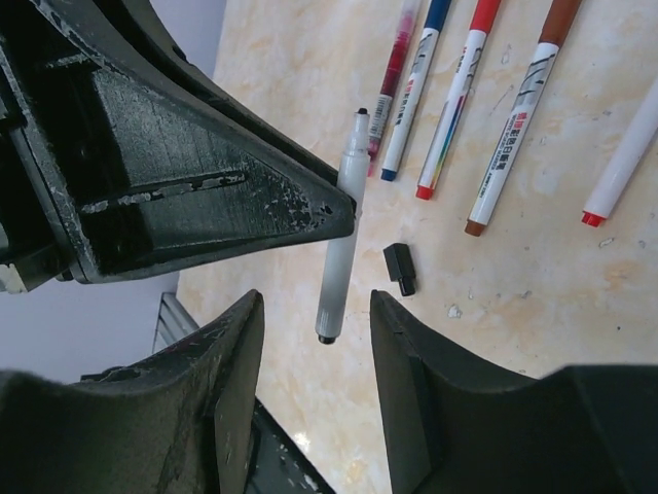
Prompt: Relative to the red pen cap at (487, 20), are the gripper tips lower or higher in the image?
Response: In the image, the gripper tips appear lower than the red pen cap at (487, 20).

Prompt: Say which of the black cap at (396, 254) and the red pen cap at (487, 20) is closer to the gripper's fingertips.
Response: Should be the black cap.

